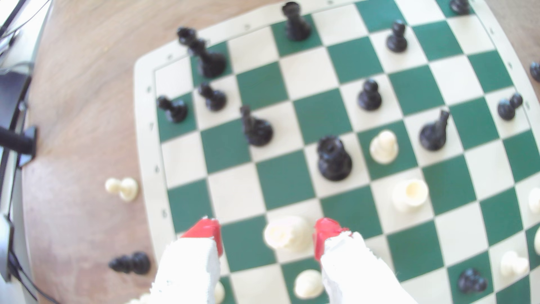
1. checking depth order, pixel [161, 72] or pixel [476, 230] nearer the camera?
pixel [476, 230]
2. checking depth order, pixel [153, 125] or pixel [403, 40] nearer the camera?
pixel [403, 40]
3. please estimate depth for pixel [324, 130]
24.7 cm
